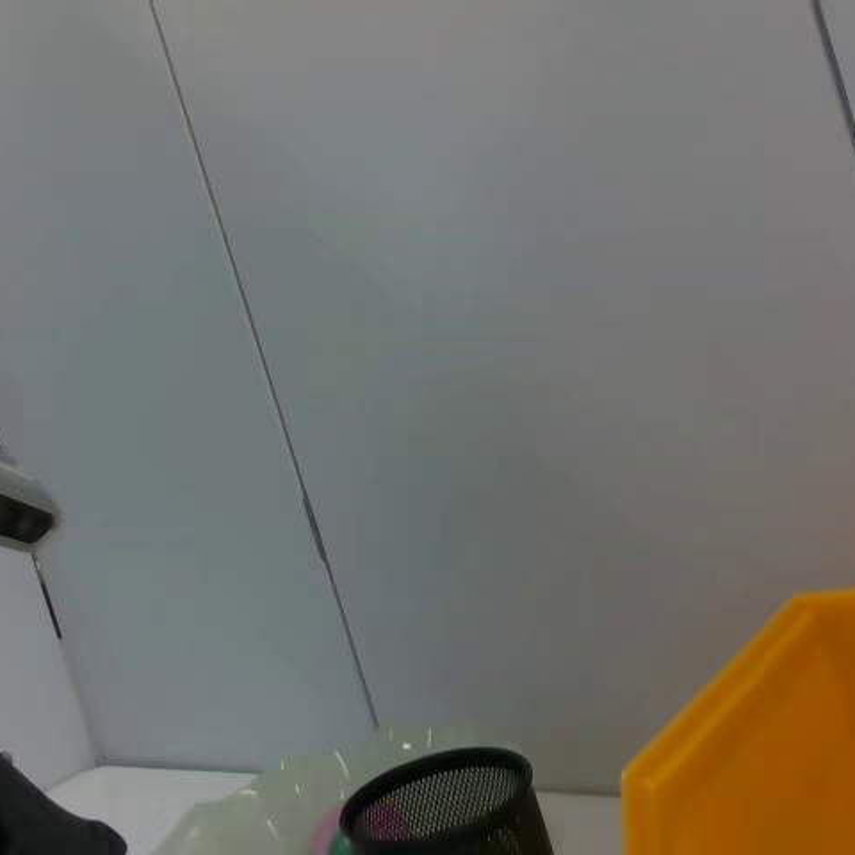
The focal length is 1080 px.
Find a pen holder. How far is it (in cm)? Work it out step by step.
Position in the image: (442, 811)
Edge pixels: (348, 800), (537, 800)
Size in the image = 537 - 348 = 189 px
True size ≈ 8.4 cm
Distance from the camera = focal length × true size / size in the image = 1080 × 8.4 / 189 = 48.0 cm
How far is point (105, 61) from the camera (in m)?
0.790
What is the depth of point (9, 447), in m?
1.021
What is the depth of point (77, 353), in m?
0.905
